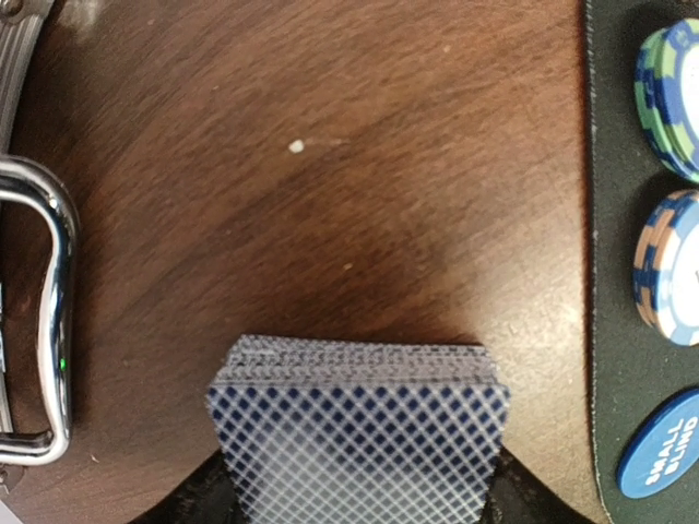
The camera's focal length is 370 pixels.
1. Please identify which of the point at (437,388) and the point at (200,357) is nearest the camera.
The point at (437,388), I think.
2. Let me know the depth of the point at (634,150).
I'd estimate 0.067 m.
3. Quick one: depth of the point at (155,219)?
Maybe 0.077 m.
4. What's the distance from my viewpoint to the point at (71,178)?
Its depth is about 0.073 m.
5. How distant is the point at (634,150) from the point at (616,36)?
I get 0.028 m.
